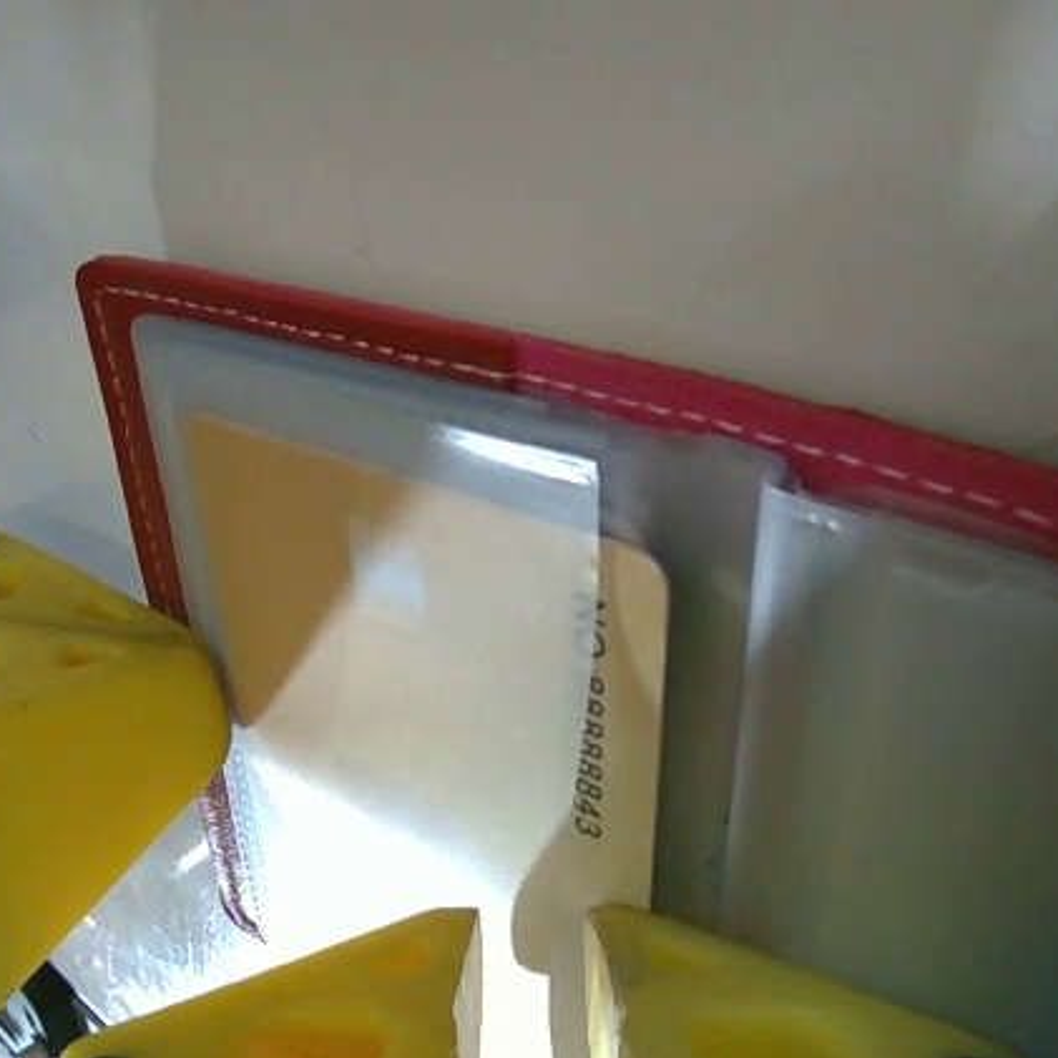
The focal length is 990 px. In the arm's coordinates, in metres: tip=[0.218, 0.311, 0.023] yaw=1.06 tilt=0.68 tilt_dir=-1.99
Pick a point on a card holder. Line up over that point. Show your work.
Card holder: at (996, 767)
Spot straight below the gripper: (562, 933)
Gap right in the image ≈ 0.032 m
Gap up in the image ≈ 0.035 m
Image right, in the arm's axes = (cos(yaw), sin(yaw)) = (cos(1.06), sin(1.06)) = (0.489, 0.872)
Image up, in the arm's axes = (-sin(yaw), cos(yaw)) = (-0.872, 0.489)
Move = gap right · image right + gap up · image up = 0.032 · (0.489, 0.872) + 0.035 · (-0.872, 0.489) = (-0.015, 0.045) m
Target = tip + move = (0.218, 0.311) + (-0.015, 0.045) = (0.203, 0.356) m
Distance to move = √((-0.015)² + 0.045²) = 0.047 m
Lined up already (within 0.02 m)? 0.047 ≥ 0.02, so no
